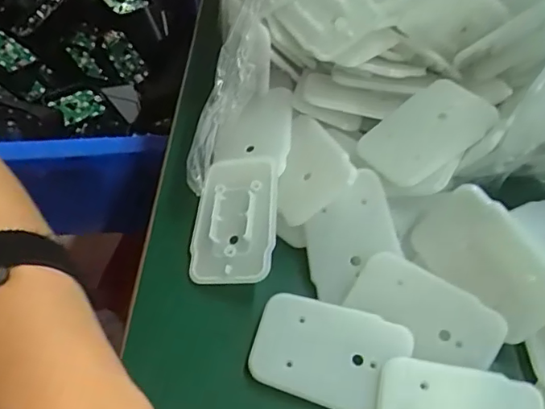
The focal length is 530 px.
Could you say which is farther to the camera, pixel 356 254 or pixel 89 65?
pixel 89 65

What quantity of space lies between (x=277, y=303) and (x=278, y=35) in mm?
150

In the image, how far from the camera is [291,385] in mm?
235

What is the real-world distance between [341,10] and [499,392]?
0.198 m

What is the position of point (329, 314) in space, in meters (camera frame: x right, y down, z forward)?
(0.026, 0.051, 0.246)

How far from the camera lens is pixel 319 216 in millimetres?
262

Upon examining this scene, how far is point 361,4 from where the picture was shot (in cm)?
28.0

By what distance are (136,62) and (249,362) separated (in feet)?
1.479

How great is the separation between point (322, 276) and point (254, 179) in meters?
0.060

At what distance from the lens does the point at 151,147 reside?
0.461 metres

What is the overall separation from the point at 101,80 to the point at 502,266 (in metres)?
0.471

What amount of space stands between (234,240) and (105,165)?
0.829 ft

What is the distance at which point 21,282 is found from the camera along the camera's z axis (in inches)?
7.98

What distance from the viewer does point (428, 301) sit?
0.806 feet

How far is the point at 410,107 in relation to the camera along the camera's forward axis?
0.278m

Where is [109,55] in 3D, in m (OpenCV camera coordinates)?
(-0.184, -0.168, 0.599)

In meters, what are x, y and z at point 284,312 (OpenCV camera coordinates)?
(0.006, 0.050, 0.247)

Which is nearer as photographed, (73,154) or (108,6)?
(73,154)

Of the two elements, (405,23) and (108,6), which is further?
(108,6)

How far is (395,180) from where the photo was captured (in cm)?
26.3

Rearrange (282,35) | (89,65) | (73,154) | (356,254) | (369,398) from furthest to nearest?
(89,65)
(73,154)
(282,35)
(356,254)
(369,398)

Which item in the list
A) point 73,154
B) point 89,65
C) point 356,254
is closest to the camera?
point 356,254

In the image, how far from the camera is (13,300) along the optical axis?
0.196 meters
